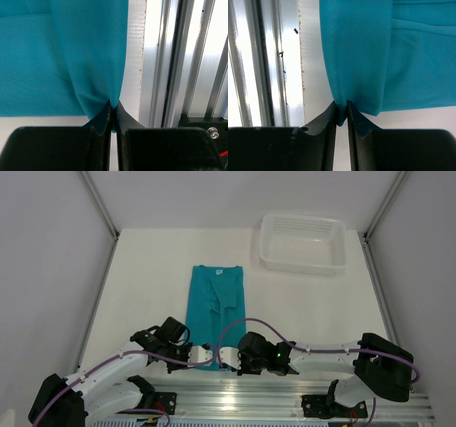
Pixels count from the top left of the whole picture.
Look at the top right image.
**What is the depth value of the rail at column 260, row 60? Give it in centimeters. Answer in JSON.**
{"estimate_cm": 14.4}

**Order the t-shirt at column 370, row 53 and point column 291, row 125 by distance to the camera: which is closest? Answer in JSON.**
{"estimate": "t-shirt at column 370, row 53"}

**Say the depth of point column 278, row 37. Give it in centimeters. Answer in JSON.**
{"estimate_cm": 14.6}

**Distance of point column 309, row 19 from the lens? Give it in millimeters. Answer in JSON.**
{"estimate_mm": 135}

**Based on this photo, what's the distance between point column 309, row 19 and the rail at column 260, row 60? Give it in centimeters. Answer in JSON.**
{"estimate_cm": 6.5}

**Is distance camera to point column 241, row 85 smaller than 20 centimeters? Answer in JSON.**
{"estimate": true}

